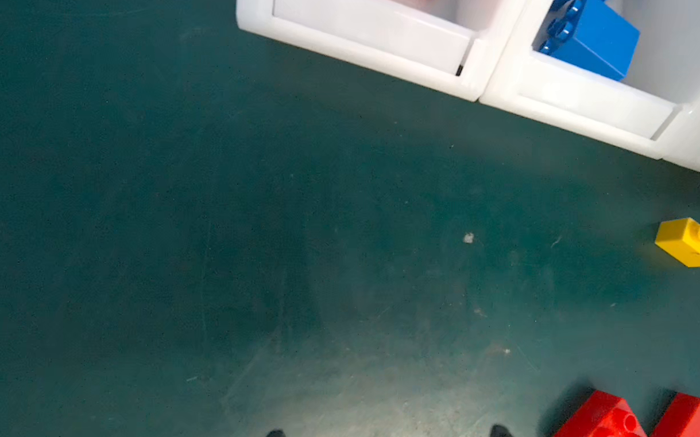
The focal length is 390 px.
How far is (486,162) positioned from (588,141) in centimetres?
7.3

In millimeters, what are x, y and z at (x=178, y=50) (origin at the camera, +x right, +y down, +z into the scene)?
(-83, -77, 196)

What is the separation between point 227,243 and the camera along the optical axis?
191 mm

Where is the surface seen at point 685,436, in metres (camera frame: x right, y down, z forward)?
(0.193, 0.117, 0.205)

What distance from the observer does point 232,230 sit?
0.628ft

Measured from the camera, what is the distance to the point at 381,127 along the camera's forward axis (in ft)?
0.679

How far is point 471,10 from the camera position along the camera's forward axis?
0.635 ft

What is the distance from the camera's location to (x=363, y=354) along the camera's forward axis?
0.195 meters

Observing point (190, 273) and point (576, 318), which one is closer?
point (190, 273)

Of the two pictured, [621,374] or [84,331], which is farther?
[621,374]

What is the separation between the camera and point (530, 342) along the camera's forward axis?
0.686ft

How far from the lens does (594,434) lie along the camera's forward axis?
0.193 metres

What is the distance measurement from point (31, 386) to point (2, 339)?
2.2 centimetres

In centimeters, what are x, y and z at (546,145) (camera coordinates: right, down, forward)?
(12.0, -4.1, 22.1)

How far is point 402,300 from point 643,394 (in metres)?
0.160

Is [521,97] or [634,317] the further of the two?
[634,317]

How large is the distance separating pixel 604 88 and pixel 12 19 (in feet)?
0.918

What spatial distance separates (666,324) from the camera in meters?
0.223

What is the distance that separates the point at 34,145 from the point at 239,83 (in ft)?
0.296

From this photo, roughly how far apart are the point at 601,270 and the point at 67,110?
290 millimetres

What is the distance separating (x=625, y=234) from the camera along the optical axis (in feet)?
0.736
